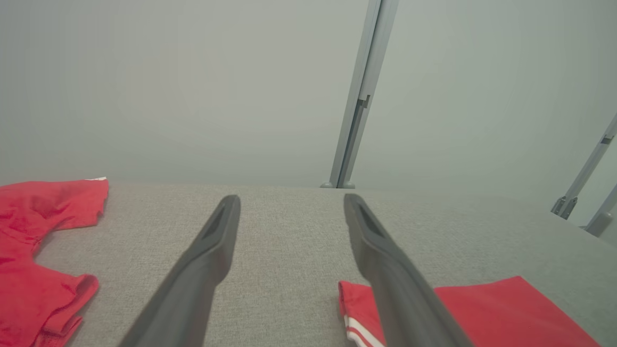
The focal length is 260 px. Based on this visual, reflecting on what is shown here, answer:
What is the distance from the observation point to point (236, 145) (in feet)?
2.165

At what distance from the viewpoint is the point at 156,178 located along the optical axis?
638 mm

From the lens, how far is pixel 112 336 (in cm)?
17.3

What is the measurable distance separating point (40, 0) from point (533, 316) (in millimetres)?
847

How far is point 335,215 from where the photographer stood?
372mm

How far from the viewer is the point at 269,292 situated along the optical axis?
23.0cm

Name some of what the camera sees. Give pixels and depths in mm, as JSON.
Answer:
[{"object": "post", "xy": [361, 97], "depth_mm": 706}, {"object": "crumpled red garment", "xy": [8, 267], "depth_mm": 191}, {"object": "folded red garment", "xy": [515, 320], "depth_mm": 213}]

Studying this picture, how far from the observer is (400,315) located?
6.1cm

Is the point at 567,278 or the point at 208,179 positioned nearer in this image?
the point at 567,278

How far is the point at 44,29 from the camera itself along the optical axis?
456 mm

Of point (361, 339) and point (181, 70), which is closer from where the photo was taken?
point (361, 339)

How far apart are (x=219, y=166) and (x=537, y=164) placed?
1.089m

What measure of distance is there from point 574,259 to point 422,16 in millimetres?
587

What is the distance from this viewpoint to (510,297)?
0.247 m

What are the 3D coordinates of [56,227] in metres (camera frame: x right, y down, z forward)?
(-0.272, 0.058, 0.260)

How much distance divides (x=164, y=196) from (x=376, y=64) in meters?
0.578

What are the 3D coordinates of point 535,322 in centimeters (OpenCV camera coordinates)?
(19.2, 12.6, 21.4)

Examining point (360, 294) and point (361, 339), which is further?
point (360, 294)
